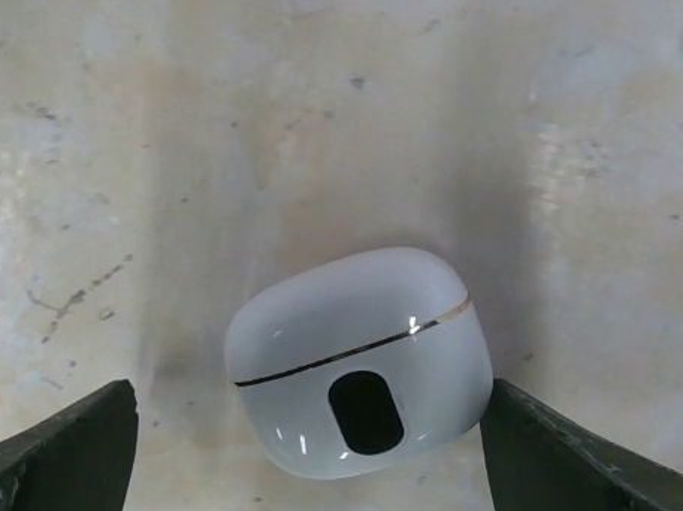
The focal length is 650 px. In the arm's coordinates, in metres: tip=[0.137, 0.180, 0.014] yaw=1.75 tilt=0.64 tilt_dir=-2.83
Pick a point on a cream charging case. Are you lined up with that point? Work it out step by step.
Cream charging case: at (357, 359)
Spot straight below the gripper: (307, 392)
Error right in the image ≈ 0.012 m
Error up in the image ≈ 0.014 m
Image right, in the arm's axes = (cos(yaw), sin(yaw)) = (cos(1.75), sin(1.75)) = (-0.178, 0.984)
Image up, in the arm's axes = (-sin(yaw), cos(yaw)) = (-0.984, -0.178)
Move = error right × image right + error up × image up = 0.012 × (-0.178, 0.984) + 0.014 × (-0.984, -0.178) = (-0.016, 0.009) m
Goal = tip + move = (0.137, 0.180) + (-0.016, 0.009) = (0.121, 0.189) m
Distance to move = √((-0.016)² + 0.009²) = 0.018 m
Lined up (within 0.02 m)? 0.018 < 0.02, so yes
